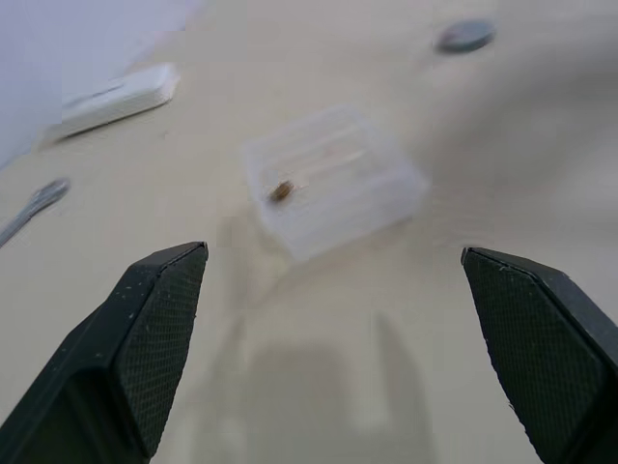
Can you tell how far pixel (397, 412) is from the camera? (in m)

about 0.17 meters

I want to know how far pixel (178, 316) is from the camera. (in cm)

about 8 centimeters

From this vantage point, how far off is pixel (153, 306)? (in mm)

about 68 millimeters

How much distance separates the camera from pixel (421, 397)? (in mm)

about 169 millimeters

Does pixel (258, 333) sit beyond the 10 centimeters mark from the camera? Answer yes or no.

yes

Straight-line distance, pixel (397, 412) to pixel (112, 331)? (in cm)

about 14 centimeters

